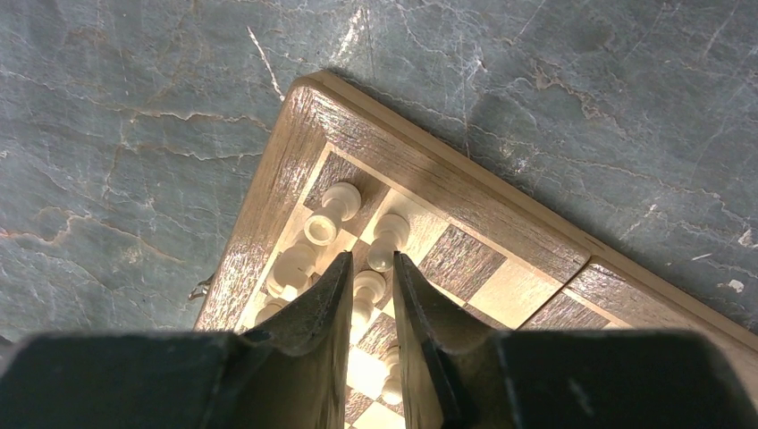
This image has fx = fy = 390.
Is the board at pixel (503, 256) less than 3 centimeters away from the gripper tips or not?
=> no
